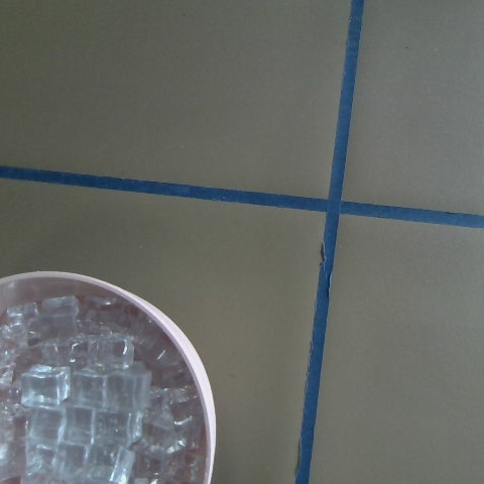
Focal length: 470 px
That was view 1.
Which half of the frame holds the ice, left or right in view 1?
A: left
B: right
A
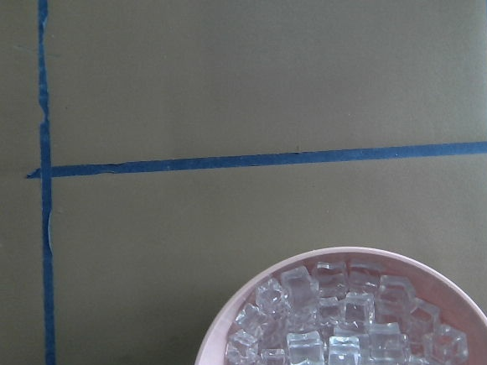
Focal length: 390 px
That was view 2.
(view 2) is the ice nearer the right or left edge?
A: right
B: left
A
